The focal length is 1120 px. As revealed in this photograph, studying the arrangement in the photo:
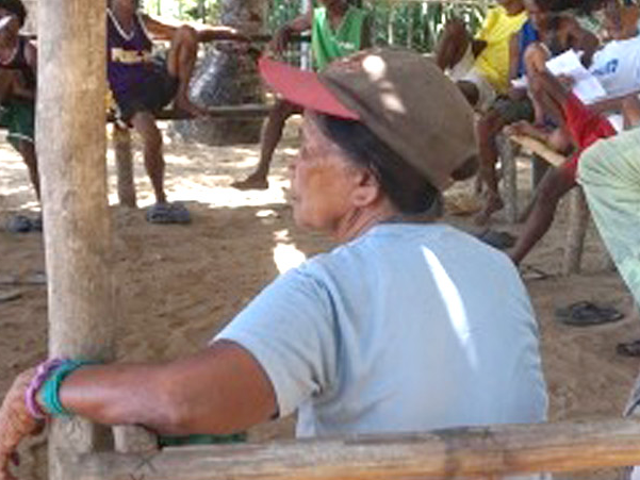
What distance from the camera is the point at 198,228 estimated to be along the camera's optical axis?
6.58 meters

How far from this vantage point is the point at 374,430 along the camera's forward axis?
160 centimetres

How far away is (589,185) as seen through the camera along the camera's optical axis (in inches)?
73.3

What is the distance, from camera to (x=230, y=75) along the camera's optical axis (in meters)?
9.29

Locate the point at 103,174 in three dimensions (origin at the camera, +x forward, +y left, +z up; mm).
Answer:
(1862, 353, 109)

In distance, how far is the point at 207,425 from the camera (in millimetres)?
1468

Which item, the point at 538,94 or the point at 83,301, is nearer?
the point at 83,301

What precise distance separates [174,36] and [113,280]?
5.29 m

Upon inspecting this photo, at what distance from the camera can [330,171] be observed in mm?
1724

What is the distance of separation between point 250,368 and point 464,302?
13.4 inches

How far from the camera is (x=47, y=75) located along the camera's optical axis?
1.84m

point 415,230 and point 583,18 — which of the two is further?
point 583,18

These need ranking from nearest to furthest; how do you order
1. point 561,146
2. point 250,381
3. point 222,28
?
1. point 250,381
2. point 561,146
3. point 222,28

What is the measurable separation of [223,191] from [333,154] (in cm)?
587

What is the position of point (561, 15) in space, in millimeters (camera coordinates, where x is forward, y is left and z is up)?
(6156, -1350, 1255)

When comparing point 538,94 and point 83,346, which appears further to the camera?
point 538,94

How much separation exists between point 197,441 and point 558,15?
191 inches

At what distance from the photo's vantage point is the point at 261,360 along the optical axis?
1459mm

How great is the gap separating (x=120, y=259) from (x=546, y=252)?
7.58 ft

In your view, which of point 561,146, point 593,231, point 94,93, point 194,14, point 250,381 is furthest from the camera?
point 194,14

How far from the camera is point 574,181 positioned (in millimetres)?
5384

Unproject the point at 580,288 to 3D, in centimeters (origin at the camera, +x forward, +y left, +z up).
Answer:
(546, -128, -24)

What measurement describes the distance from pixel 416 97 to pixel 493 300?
32cm
